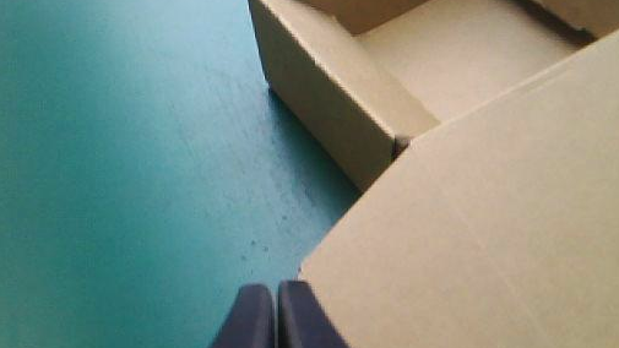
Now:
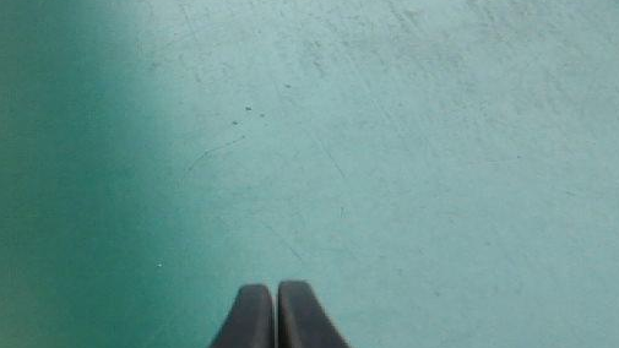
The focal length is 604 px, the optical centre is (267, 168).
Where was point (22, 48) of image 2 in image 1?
[50, 193]
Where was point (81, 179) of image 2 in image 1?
[119, 327]
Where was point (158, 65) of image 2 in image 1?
[171, 203]
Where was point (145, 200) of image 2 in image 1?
[175, 344]
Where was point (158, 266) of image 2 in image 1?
out of view
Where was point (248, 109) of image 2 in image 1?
[252, 245]
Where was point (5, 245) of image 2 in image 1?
out of view
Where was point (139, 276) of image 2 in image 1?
out of view
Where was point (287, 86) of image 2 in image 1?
[283, 218]
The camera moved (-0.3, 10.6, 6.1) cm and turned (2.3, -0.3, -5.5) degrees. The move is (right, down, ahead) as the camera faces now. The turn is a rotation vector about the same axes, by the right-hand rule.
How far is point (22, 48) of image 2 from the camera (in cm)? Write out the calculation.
Match in image 1: (50, 193)
Lens distortion: small
Corrected for the turn = (50, 193) rotated by (-2.3, 0.3, 5.5) degrees = (51, 196)
Parallax in y = 196 - 48 = 148 px
Pixels from centre = 196 - 168 = 28 px
Depth = (focal length * move down - pixels from centre * move ahead) / parallax = (604 * 10.6 - 28 * 6.1) / 148 = (6402.4 - 170.8) / 148 = 6231.6 / 148 = 42.1 cm
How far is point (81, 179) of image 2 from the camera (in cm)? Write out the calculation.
Match in image 1: (119, 327)
Lens distortion: small
Corrected for the turn = (119, 327) rotated by (-2.3, 0.3, 5.5) degrees = (105, 338)
Parallax in y = 338 - 179 = 159 px
Pixels from centre = 338 - 168 = 170 px
Depth = (focal length * move down - pixels from centre * move ahead) / parallax = (604 * 10.6 - 170 * 6.1) / 159 = (6402.4 - 1037) / 159 = 5365.4 / 159 = 33.7 cm
